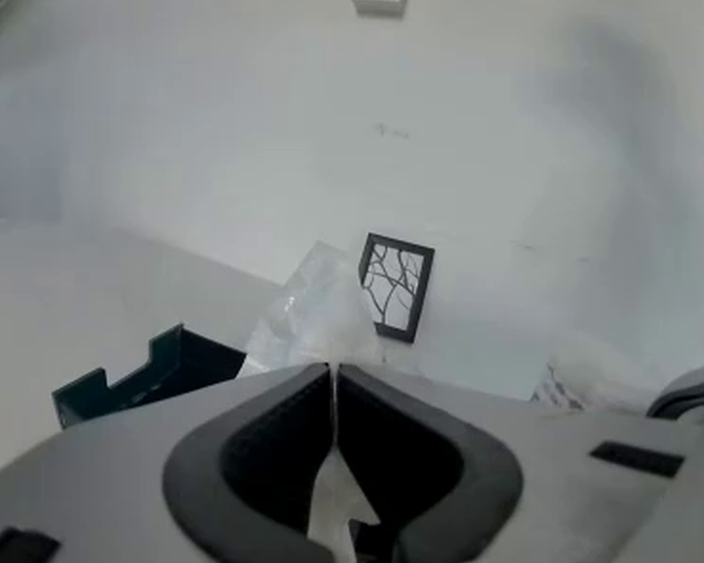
viewer distance to the box @ x=136, y=378 (mm):
198
camera range to the surface at x=287, y=12 (mm):
406
the surface at x=468, y=271 depth (from camera) (mm):
463
